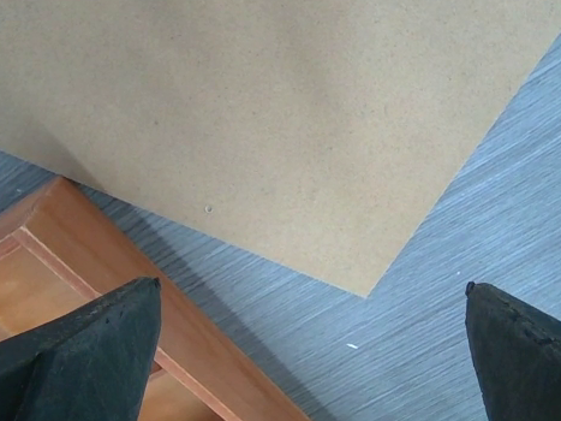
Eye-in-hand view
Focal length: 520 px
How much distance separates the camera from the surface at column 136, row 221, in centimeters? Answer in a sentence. Along the camera's viewing axis, the surface at column 136, row 221 is 25.7 cm out.
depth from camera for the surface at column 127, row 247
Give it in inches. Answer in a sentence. Relative to the camera, the surface at column 127, row 247 sits at a depth of 10.1 in.
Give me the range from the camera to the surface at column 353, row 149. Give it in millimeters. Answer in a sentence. In this image, the depth of the surface at column 353, row 149 is roughly 243 mm.
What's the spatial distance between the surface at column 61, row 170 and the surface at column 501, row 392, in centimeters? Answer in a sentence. The direct distance between the surface at column 61, row 170 and the surface at column 501, row 392 works out to 20.5 cm.
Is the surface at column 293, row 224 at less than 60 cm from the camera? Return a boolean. true
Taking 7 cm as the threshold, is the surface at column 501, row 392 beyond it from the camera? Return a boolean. true
